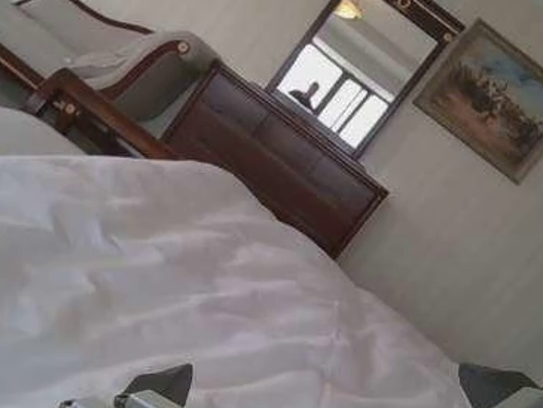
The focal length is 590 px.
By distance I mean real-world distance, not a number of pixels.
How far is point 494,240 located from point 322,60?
4.900 feet

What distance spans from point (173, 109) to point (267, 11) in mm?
817

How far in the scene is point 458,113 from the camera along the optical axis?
3.458 m

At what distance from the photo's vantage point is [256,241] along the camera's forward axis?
120.2 cm

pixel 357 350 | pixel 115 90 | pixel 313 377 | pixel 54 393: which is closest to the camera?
pixel 54 393

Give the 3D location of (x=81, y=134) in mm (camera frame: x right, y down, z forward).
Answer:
(-986, -356, 3115)

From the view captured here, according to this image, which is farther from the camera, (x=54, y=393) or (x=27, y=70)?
(x=27, y=70)

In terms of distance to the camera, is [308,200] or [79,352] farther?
[308,200]

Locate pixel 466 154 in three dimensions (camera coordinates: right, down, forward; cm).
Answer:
(116.1, -29.5, 347.5)

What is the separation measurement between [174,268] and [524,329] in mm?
3310

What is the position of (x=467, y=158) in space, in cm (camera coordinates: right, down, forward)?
(117.1, -26.9, 347.8)

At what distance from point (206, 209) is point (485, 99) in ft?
8.983

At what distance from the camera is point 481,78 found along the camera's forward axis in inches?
134.93

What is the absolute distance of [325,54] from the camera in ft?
11.498

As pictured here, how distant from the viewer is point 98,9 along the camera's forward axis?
366.1 cm

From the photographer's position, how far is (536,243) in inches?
136.35

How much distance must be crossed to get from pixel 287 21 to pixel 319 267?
2512 mm

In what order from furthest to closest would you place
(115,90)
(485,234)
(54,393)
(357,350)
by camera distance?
(485,234) > (115,90) > (357,350) > (54,393)

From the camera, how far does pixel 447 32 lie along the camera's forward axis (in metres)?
3.388

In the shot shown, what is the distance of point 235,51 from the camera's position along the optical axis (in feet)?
11.771

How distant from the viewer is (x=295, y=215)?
10.323 ft

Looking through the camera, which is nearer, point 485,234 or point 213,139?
point 213,139

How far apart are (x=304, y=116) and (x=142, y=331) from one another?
3.064 meters
